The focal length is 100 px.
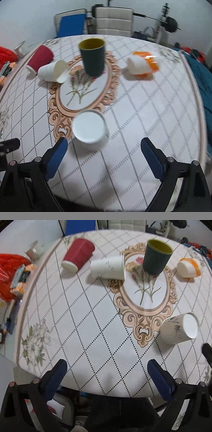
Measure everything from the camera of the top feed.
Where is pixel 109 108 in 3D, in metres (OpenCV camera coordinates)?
(0.008, 0.006, 0.262)

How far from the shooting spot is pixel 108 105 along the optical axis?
264 mm

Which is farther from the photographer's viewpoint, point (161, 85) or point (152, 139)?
point (161, 85)

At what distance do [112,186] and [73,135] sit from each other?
0.504 feet

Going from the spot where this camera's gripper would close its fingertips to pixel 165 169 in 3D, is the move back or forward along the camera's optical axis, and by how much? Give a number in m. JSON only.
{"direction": "back", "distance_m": 0.065}

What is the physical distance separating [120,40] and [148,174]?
55.1 centimetres

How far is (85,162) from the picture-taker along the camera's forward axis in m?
0.200

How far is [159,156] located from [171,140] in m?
0.192

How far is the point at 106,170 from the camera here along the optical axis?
0.192 meters

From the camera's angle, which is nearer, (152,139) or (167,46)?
(152,139)

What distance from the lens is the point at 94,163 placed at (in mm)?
199

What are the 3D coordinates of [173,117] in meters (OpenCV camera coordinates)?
(0.199, 0.032, 0.246)

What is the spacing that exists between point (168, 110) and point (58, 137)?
0.317m

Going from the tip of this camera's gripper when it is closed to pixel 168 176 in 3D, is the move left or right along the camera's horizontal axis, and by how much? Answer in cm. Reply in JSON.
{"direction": "right", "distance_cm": 5.2}

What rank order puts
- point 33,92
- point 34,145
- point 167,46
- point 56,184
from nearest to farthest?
point 56,184
point 34,145
point 33,92
point 167,46

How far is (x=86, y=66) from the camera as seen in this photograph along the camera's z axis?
27.8 cm

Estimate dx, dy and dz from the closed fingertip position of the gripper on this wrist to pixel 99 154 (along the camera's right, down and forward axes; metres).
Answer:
(-0.012, 0.067, 0.082)

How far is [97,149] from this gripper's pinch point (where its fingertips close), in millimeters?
92

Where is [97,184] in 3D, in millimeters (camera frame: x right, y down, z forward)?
(-18, 176, 175)

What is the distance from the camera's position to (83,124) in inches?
5.95

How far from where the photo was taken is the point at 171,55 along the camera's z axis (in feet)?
1.303

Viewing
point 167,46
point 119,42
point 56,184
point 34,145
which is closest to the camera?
point 56,184

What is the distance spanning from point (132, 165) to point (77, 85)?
0.267 metres

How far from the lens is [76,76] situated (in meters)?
0.315

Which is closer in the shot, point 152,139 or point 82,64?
point 152,139

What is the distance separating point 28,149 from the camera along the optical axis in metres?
0.204

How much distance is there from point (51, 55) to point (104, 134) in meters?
0.390
